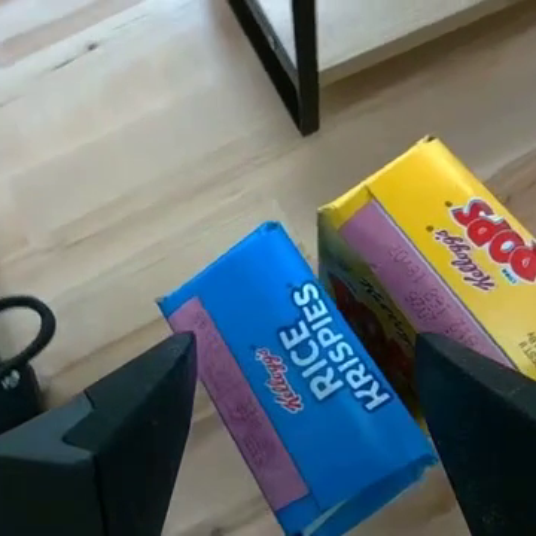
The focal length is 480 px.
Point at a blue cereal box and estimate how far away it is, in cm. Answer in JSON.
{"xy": [332, 444], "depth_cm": 11.8}
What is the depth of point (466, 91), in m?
0.28
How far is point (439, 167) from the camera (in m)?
0.13
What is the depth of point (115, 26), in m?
0.33
